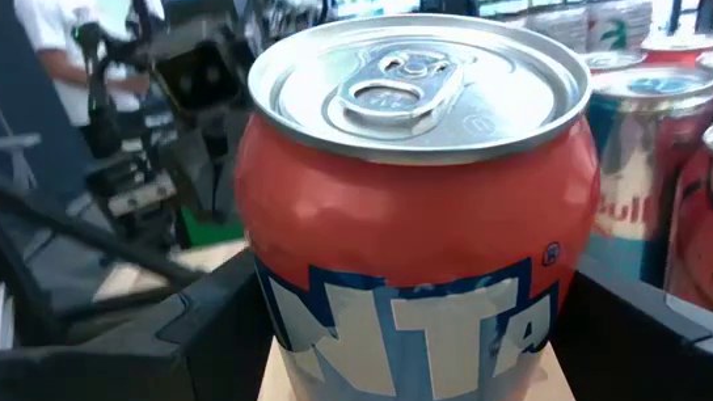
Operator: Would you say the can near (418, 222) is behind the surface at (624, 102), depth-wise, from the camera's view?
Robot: no
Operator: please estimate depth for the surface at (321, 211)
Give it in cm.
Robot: 6.1 cm
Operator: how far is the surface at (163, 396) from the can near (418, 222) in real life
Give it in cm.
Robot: 4.0 cm
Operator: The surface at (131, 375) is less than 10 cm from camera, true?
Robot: yes
